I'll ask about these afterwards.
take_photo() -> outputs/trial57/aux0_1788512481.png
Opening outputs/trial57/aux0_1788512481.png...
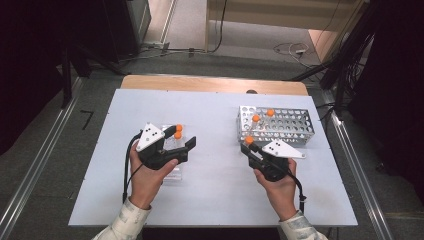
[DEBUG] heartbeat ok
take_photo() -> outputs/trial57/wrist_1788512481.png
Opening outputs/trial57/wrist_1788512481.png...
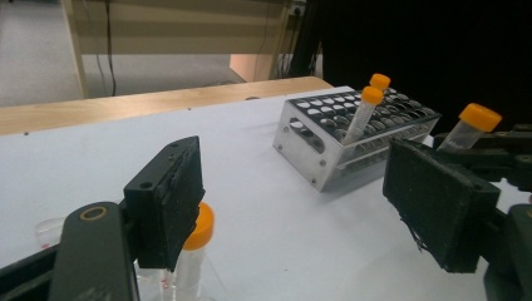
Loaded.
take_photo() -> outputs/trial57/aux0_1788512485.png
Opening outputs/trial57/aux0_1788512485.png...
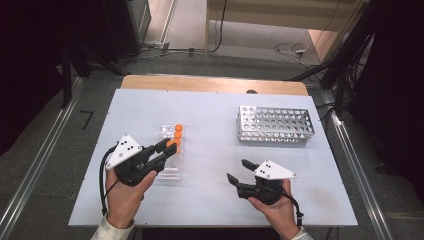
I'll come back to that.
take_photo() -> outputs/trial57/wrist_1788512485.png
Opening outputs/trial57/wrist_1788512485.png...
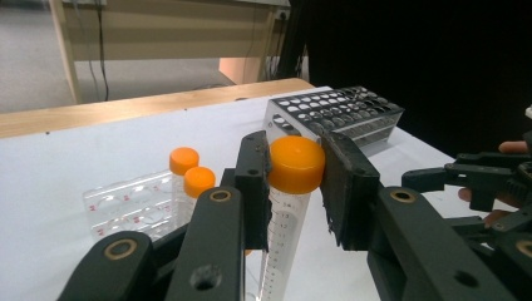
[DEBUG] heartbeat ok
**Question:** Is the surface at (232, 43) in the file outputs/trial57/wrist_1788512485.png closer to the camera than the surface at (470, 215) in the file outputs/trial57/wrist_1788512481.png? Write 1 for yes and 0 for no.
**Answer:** 0

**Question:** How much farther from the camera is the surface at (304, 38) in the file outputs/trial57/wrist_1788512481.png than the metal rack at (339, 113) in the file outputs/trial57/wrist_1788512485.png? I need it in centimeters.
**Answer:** 104

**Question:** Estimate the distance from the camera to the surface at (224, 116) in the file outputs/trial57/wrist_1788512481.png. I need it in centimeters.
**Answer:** 43

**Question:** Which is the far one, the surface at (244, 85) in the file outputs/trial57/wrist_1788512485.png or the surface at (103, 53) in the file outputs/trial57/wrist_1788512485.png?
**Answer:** surface at (103, 53) in the file outputs/trial57/wrist_1788512485.png

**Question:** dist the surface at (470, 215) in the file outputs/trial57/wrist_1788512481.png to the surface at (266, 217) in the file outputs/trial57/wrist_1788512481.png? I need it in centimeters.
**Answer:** 23

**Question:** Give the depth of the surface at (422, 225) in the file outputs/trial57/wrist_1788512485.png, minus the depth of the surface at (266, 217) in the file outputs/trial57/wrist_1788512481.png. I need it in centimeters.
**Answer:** -23

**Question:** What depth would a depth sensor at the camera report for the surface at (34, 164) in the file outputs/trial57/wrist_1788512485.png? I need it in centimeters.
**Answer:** 31

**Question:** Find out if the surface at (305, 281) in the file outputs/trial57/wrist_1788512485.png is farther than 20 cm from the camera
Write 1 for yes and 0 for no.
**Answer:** 1

